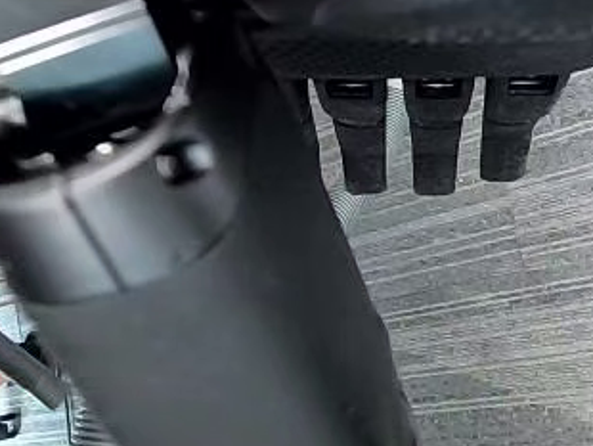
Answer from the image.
How far would I have to move to get from the surface at (280,270) to the surface at (354,347) in a straight line? No need to be exact.
2 centimeters.
What's the camera's distance to the surface at (521,217)? No need to be exact.
65 centimeters.
Guess how far the surface at (354,347) is from the lens. No need to be exact.
8 centimeters.
How much distance separates the camera from the surface at (347,265)? No need to be exact.
8 centimeters.
distance camera the surface at (245,104)
No need to be exact.
6 centimeters.
What's the camera's distance to the surface at (280,270)? No need to be exact.
7 centimeters.
